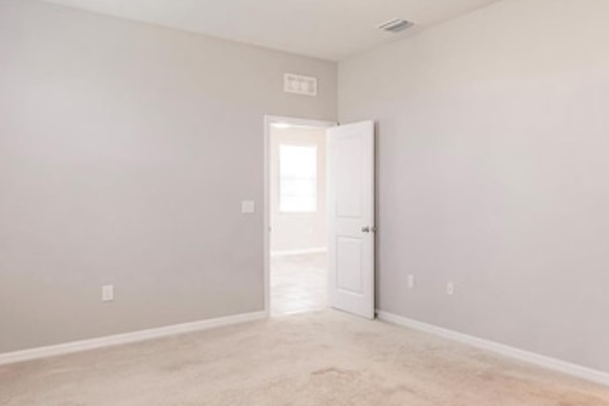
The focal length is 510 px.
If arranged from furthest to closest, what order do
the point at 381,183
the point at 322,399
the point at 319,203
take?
the point at 319,203, the point at 381,183, the point at 322,399

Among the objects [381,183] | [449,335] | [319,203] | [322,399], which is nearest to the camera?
[322,399]

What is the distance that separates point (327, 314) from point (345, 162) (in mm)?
1651

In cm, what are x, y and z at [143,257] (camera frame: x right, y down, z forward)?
(-139, 48, 489)

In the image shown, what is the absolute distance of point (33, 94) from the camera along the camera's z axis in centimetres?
447

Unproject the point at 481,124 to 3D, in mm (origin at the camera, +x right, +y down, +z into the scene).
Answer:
(1475, -652, 4022)

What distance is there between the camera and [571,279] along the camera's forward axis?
3324mm

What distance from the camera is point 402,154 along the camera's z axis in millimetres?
4943

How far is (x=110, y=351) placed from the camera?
4.57m

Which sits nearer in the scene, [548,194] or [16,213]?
[548,194]

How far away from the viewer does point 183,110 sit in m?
5.05

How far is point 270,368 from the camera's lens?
12.7 ft

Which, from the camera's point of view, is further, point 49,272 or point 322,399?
point 49,272

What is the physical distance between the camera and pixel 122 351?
4547 millimetres

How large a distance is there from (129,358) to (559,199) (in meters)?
3.52

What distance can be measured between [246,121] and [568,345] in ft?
12.0

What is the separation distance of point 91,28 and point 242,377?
315cm

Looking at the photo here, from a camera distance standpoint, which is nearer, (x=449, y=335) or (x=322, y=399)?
(x=322, y=399)

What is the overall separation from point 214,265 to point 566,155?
3410 millimetres

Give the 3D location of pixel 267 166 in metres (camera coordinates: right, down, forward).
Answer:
(-0.35, -0.39, 5.45)

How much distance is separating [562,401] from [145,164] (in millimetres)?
3893

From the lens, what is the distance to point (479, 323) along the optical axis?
13.4 ft

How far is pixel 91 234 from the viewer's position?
468cm
